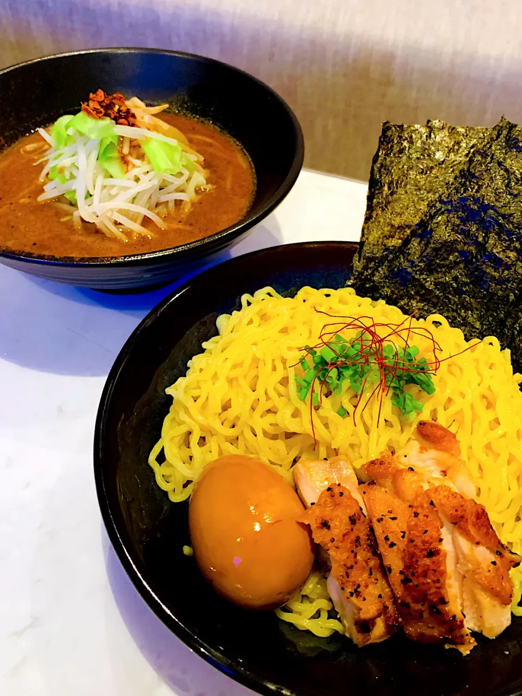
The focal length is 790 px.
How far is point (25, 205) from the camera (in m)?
0.419
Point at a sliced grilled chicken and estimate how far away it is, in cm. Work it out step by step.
Location: (455, 540)
Edge pixels: (409, 444), (474, 643)
Apparent span = sqrt((474 - 409)^2 + (643 - 444)^2) = 209 px
True span ≈ 7.6 cm
Distance from the camera = focal length * true span / apparent span = 790 * 7.6 / 209 = 28.7 cm
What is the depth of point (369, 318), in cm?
35.5
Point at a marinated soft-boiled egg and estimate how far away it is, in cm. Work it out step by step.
Location: (249, 533)
Edge pixels: (221, 458), (277, 606)
Apparent span = sqrt((277 - 221)^2 + (606 - 458)^2) = 158 px
True span ≈ 5.7 cm
Distance from the camera = focal length * true span / apparent span = 790 * 5.7 / 158 = 28.5 cm
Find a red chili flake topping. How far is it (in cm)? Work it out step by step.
Location: (109, 108)
Edge pixels: (82, 102), (135, 118)
Apparent span = sqrt((135 - 82)^2 + (118 - 102)^2) = 55 px
True span ≈ 2.9 cm
Distance from the camera = focal length * true span / apparent span = 790 * 2.9 / 55 = 41.7 cm
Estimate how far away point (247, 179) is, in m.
0.447
